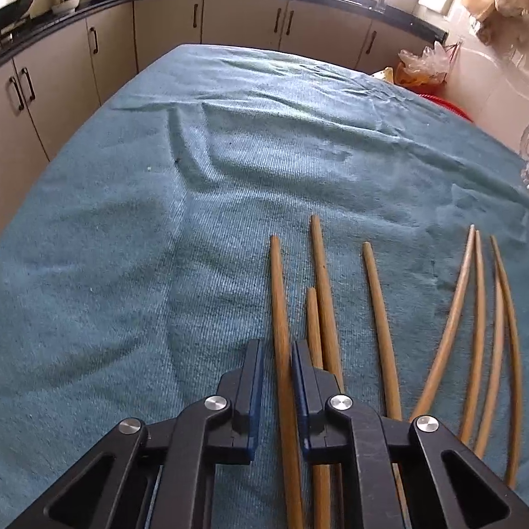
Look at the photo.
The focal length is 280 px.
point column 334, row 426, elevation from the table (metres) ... 0.049
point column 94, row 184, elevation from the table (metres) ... 0.000
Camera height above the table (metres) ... 0.130
